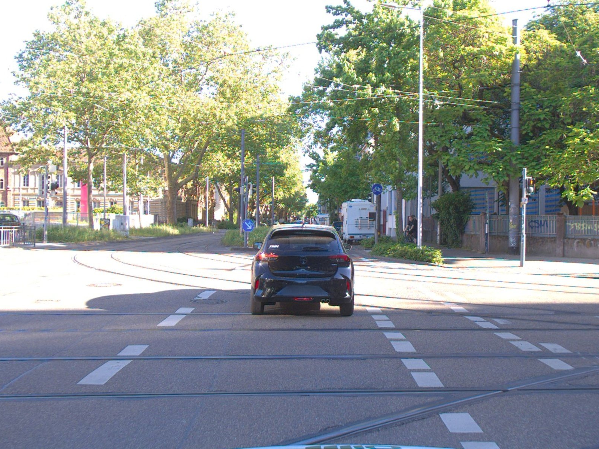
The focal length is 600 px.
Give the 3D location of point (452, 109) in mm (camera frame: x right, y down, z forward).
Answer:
(7212, -5195, 28252)

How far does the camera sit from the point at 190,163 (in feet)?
223

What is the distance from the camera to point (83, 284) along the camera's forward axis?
1459 centimetres

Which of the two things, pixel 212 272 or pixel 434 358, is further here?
pixel 212 272

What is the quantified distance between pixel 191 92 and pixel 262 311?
169 feet

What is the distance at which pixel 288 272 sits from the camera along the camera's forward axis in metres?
9.06

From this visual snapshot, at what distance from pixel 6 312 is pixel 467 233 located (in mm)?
25574

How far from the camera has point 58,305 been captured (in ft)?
36.6

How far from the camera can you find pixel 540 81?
26847mm

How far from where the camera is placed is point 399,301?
1161 centimetres

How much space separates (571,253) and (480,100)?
30.6 feet

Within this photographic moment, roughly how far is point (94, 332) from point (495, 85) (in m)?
26.1

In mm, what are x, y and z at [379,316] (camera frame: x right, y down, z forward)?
(1307, 1439, 9878)

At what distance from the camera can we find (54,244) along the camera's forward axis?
3336 centimetres

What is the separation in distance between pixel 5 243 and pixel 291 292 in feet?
90.2

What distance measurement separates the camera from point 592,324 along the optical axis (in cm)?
916

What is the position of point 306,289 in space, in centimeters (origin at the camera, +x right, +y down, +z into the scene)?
(11, 92, 895)

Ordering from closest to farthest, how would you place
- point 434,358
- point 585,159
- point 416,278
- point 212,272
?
point 434,358
point 416,278
point 212,272
point 585,159

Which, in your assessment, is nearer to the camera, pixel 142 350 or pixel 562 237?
pixel 142 350

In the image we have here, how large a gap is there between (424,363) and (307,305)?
2537 millimetres

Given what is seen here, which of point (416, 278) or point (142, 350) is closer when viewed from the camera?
point (142, 350)

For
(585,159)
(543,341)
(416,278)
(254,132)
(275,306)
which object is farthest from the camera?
(254,132)

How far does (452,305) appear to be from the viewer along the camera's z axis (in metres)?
11.1
